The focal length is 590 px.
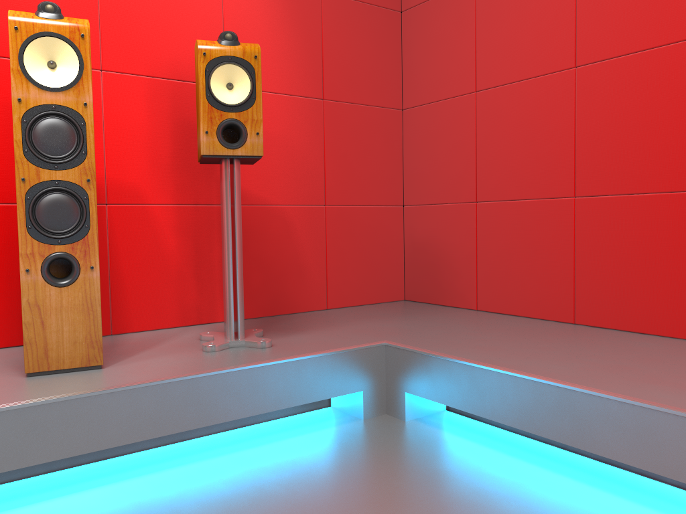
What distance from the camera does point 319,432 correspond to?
1897mm

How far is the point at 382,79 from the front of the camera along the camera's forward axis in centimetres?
301

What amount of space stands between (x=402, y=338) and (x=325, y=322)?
1.53 feet

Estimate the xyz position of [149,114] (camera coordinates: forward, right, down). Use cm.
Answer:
(233, -76, -56)

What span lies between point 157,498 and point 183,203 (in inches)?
50.5

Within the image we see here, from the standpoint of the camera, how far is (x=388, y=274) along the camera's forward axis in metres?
3.08

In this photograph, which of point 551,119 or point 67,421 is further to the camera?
point 551,119

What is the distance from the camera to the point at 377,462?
1650 mm

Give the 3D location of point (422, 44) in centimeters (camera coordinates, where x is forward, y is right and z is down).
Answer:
(296, 40, -106)

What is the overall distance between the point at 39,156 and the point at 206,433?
0.96m

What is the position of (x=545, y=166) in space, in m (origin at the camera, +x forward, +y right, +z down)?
(2.42, 0.83, -0.37)

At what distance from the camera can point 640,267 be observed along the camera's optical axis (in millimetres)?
2124

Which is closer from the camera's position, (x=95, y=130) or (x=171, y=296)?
(x=95, y=130)

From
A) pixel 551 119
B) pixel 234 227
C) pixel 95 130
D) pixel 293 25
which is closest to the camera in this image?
pixel 234 227

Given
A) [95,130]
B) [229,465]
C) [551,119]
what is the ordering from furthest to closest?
[551,119] → [95,130] → [229,465]

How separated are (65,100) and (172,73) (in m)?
0.78

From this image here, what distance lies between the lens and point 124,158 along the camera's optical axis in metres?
2.28

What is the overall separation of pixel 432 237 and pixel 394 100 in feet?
2.43

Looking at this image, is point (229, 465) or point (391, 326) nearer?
point (229, 465)

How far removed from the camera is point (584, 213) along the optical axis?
2291 mm

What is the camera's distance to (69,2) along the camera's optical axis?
84.5 inches

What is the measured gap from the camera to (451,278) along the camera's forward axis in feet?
9.43

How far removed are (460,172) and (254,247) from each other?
102cm
